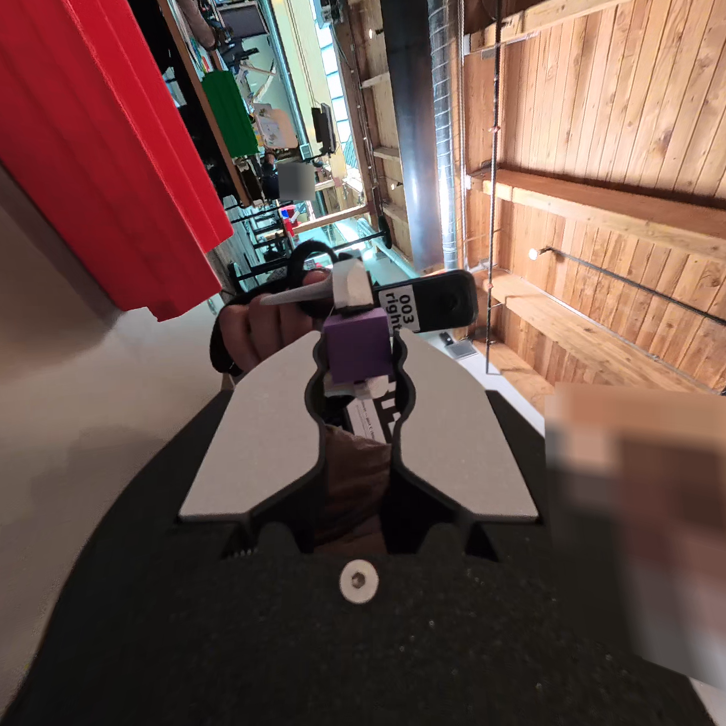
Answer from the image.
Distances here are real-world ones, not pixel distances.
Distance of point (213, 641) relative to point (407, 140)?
~15.3 ft
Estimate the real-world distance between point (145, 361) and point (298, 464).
~1.1 ft
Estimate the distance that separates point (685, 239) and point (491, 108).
~8.8 ft
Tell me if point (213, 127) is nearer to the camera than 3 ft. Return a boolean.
false
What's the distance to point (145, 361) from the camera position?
~1.1 ft
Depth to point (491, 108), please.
~11.5 ft
